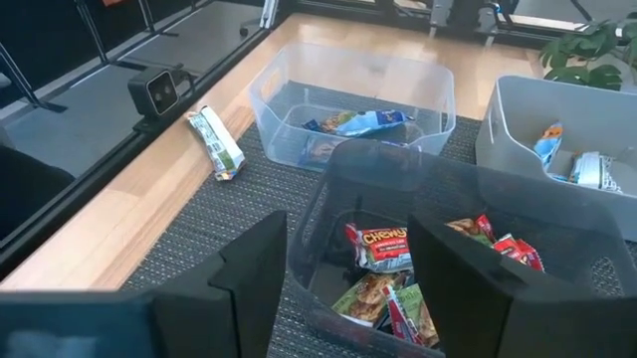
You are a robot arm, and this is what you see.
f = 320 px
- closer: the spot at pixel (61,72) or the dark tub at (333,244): the dark tub at (333,244)
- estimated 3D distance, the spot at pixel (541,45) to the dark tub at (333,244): 58.5 cm
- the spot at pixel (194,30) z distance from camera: 250.0 cm
